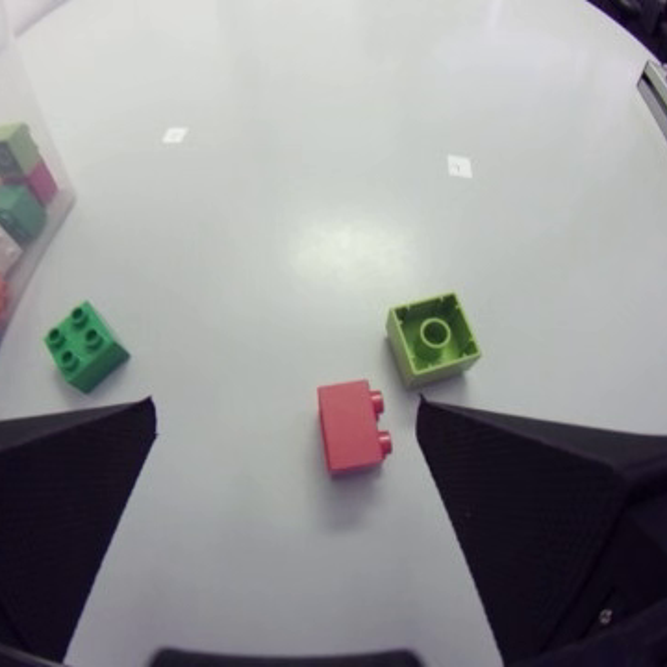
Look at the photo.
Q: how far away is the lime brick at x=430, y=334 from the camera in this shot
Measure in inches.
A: Looks like 7.0 in.
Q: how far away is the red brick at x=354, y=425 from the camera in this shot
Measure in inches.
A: Looks like 5.6 in.
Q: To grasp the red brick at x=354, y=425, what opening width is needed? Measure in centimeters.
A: Maybe 2.1 cm.
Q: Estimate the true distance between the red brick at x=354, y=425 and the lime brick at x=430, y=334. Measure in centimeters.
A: Around 6.0 cm.
